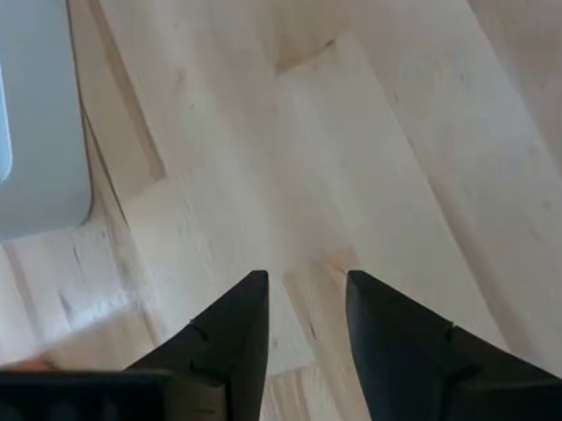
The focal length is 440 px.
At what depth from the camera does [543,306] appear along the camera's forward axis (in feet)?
0.591

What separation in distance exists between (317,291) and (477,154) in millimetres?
98

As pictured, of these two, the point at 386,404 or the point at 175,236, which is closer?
the point at 386,404

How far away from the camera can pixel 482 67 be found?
0.603 ft

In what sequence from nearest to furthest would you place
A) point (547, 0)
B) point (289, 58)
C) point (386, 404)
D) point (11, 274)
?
1. point (386, 404)
2. point (547, 0)
3. point (289, 58)
4. point (11, 274)

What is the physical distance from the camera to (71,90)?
0.280 m

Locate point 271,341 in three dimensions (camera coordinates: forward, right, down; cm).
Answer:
(23.7, -0.5, 7.1)

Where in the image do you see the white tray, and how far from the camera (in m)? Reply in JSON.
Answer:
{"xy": [30, 167], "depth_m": 0.244}

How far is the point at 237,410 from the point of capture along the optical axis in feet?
0.223

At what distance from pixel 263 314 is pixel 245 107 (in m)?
0.161

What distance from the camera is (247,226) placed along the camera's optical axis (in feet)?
0.781

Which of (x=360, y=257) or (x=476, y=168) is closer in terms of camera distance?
(x=476, y=168)

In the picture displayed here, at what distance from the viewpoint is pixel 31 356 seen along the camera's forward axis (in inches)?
13.00

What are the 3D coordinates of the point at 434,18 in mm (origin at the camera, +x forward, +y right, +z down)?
(190, 66, -83)

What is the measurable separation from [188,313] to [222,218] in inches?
2.48

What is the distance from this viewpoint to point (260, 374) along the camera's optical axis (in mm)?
91

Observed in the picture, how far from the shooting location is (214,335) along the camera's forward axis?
7.1 cm

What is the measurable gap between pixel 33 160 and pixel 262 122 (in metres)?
0.135
